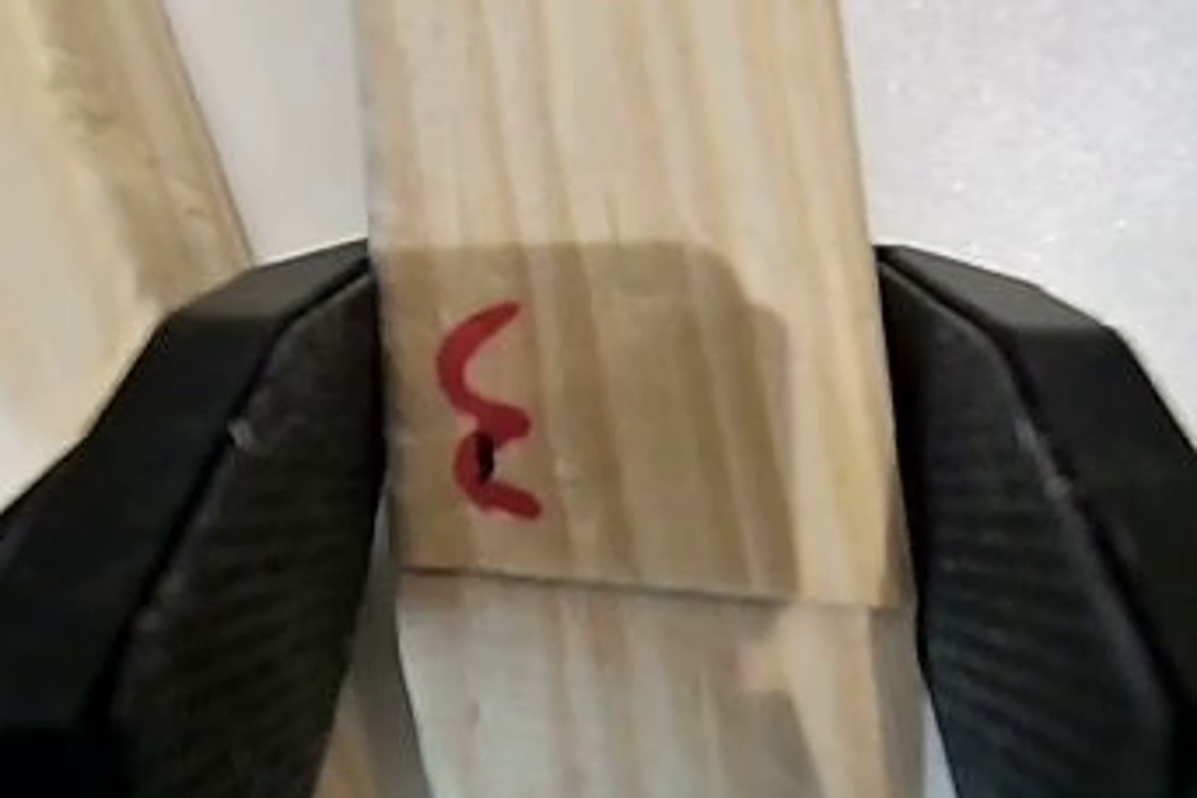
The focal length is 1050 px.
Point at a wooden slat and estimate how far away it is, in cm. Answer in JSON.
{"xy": [652, 537], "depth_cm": 8.3}
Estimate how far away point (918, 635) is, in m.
0.084
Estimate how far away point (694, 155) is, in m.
0.084
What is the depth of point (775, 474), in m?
0.081
